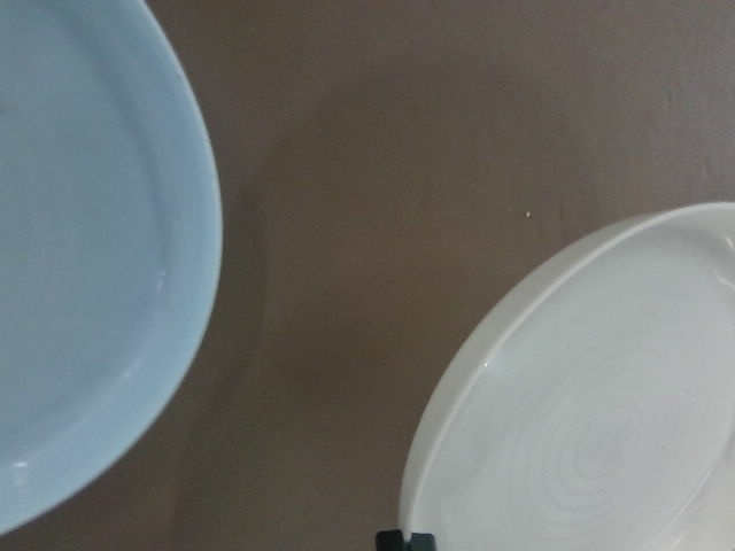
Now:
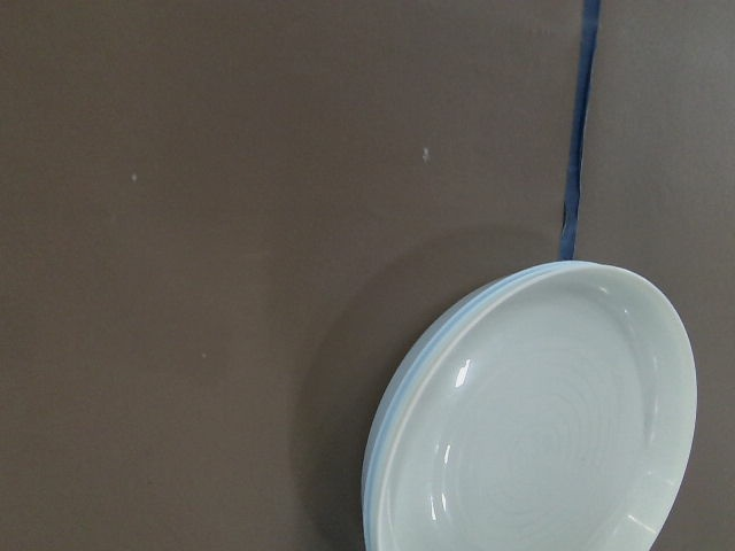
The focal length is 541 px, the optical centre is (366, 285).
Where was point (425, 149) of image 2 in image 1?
out of view
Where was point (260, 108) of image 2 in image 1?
out of view
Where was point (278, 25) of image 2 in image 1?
out of view
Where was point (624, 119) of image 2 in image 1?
out of view
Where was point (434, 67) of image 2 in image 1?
out of view
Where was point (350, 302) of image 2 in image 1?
out of view
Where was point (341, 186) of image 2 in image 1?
out of view
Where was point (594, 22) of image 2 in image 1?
out of view
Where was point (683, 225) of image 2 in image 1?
out of view
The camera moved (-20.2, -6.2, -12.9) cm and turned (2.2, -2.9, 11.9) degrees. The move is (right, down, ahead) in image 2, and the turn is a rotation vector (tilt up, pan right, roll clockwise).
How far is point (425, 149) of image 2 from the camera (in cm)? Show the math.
Same point in image 1: out of view, so can't triangulate
Estimated depth ~ 21.2 cm
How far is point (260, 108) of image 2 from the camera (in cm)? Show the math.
Same point in image 1: out of view, so can't triangulate
Estimated depth ~ 18.2 cm
